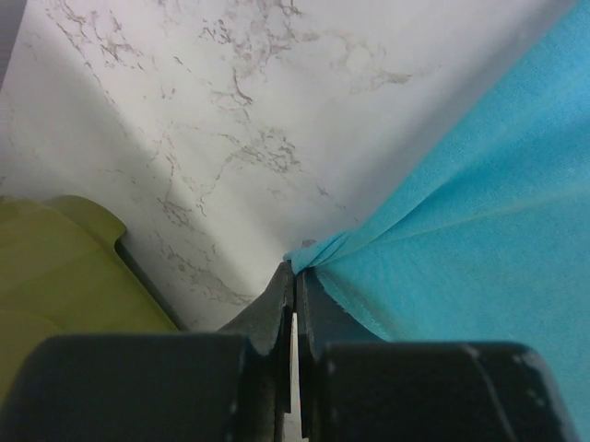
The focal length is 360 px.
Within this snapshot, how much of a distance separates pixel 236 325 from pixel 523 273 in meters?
0.100

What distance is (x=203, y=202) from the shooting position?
0.171 m

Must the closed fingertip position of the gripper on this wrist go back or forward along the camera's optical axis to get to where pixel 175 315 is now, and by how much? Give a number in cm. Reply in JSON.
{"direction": "forward", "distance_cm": 6.4}

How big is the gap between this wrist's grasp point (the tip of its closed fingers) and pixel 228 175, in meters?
0.051

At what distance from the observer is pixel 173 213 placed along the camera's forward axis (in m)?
0.182

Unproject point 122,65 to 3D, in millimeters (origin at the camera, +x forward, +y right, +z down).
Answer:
(159, -79, -70)

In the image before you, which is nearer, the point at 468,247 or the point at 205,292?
the point at 468,247

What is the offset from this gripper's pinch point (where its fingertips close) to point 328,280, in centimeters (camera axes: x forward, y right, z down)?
(0.1, 1.3, 0.6)

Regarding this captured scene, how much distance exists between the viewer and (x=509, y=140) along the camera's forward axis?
10.9 centimetres

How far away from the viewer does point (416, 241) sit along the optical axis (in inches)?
5.27

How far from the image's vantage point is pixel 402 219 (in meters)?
0.132

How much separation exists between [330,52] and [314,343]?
0.098 meters

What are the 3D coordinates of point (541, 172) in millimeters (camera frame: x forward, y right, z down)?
(109, 73, -15)

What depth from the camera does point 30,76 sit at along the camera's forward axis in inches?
7.26

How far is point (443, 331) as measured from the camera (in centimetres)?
14.3

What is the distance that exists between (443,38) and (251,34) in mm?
67

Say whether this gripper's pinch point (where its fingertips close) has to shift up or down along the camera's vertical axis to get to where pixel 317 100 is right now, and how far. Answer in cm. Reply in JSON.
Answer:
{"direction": "up", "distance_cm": 6.3}

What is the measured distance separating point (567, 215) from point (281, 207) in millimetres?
101

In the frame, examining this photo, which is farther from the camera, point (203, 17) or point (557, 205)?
point (203, 17)

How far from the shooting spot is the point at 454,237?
0.128 m

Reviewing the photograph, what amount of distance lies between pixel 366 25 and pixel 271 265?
10.6 cm

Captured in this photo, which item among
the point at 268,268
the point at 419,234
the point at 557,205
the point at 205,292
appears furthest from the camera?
the point at 205,292

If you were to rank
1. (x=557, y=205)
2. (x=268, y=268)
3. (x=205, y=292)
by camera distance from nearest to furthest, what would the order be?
1. (x=557, y=205)
2. (x=268, y=268)
3. (x=205, y=292)

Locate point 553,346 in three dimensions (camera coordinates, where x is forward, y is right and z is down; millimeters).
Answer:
(129, 91, 45)

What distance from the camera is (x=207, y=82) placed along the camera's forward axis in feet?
0.478

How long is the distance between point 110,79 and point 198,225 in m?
0.078

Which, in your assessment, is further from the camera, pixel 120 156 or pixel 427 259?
pixel 120 156
